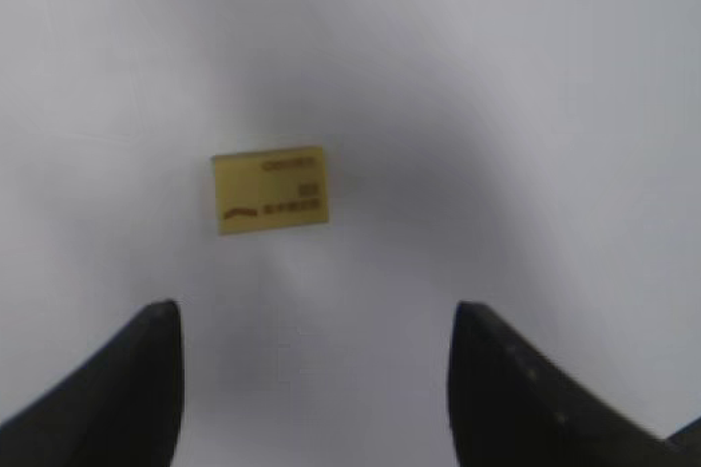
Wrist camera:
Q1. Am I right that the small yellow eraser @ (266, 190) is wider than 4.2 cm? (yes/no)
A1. No.

